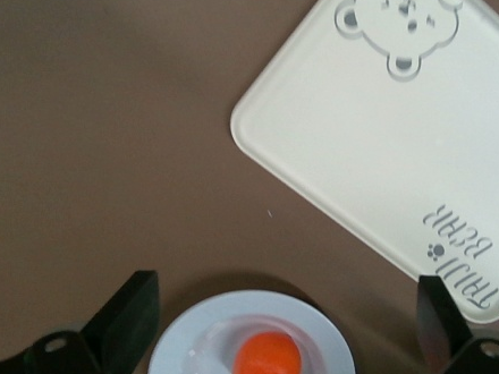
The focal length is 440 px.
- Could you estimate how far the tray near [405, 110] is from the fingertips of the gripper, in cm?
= 32.0
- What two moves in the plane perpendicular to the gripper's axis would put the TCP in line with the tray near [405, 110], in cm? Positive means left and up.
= -10.2, 6.0
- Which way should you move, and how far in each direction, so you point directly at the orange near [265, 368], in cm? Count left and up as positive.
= 4.1, -19.6
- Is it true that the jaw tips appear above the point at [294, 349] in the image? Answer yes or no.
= yes
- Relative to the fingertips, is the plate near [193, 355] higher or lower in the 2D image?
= lower
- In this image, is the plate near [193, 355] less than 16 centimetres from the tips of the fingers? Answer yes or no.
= no
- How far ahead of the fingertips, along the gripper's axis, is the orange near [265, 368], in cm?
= 25.5
